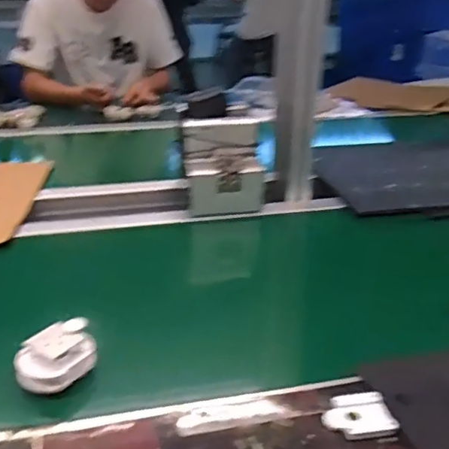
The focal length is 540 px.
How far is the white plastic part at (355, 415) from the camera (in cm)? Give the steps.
Endpoints: (321, 420), (391, 413)
True size ~ 6.1 cm
Size in pixels = sqrt((391 - 321)**2 + (420 - 413)**2) = 70 px
Depth = focal length * true size / size in pixels = 540 * 6.1 / 70 = 47.1 cm
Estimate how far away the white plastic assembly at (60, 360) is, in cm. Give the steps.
Endpoints: (16, 381), (92, 337)
True size ~ 8.7 cm
Size in pixels = sqrt((92 - 16)**2 + (381 - 337)**2) = 88 px
Depth = focal length * true size / size in pixels = 540 * 8.7 / 88 = 53.4 cm
